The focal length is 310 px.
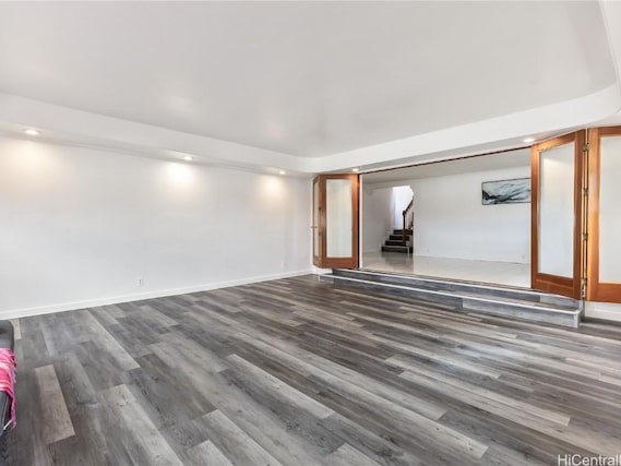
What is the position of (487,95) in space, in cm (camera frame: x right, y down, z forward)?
(210, -164, 376)

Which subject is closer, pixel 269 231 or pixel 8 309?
pixel 8 309

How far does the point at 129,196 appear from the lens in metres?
4.97

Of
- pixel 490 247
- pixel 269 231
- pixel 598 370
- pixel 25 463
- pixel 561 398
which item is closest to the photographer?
pixel 25 463

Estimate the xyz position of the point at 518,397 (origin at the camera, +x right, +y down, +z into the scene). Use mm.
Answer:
(1510, 1198, 2301)

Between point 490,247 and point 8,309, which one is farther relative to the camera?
point 490,247

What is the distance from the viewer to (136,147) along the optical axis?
467 cm

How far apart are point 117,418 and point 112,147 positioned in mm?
4125

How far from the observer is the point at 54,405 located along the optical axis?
210 cm

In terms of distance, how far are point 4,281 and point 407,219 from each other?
11.4 meters

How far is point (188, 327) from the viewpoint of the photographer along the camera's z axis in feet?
12.3

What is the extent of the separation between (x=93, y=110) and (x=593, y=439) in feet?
19.0

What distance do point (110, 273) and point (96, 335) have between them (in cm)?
164

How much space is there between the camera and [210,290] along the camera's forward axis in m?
5.84

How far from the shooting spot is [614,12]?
1.92 m

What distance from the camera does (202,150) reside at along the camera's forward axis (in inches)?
207

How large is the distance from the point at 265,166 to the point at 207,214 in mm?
1512

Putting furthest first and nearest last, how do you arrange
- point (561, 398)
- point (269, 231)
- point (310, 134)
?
point (269, 231), point (310, 134), point (561, 398)

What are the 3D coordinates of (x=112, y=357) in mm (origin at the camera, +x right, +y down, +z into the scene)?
(-1912, 1202, 2892)

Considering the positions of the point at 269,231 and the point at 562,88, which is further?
the point at 269,231

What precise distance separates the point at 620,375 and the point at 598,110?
2.96 meters

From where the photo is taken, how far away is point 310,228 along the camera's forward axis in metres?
7.87

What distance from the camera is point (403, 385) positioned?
244cm
